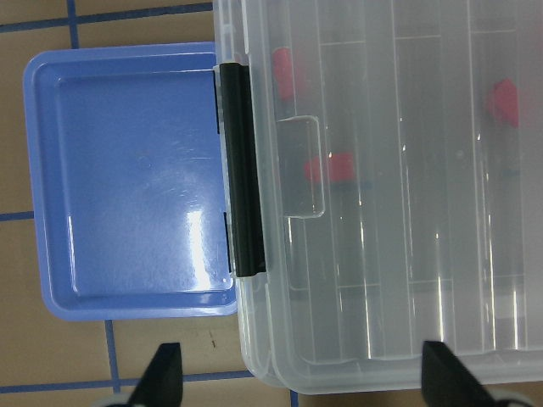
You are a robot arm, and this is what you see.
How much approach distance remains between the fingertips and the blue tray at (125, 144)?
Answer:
354 mm.
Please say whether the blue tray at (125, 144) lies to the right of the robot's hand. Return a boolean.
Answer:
False
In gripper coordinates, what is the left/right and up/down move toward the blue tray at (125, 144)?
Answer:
203 mm to the left / 98 mm up.
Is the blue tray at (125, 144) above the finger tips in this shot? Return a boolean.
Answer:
True.
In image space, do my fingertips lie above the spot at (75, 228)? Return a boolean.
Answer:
False.
